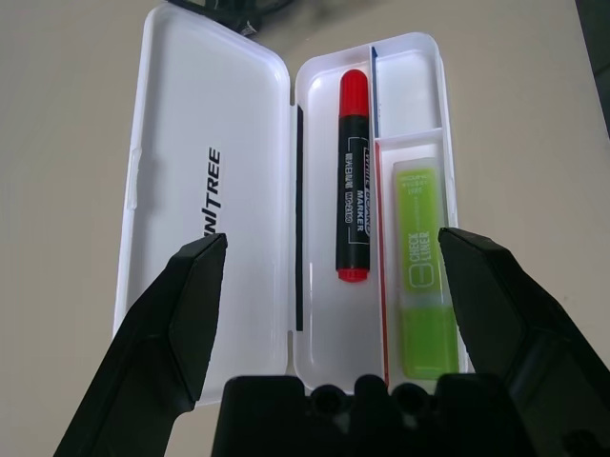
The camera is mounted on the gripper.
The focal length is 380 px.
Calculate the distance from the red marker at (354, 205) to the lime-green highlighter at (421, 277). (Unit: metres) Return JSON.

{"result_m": 0.051}

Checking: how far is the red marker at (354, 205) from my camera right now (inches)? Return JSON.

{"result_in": 8.0}

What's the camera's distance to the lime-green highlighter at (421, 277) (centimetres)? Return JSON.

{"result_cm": 18.4}

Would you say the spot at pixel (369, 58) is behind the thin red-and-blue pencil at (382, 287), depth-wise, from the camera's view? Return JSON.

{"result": true}

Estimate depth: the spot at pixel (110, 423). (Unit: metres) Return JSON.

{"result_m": 0.063}

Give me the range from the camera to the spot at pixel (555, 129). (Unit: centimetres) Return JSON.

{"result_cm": 18.6}

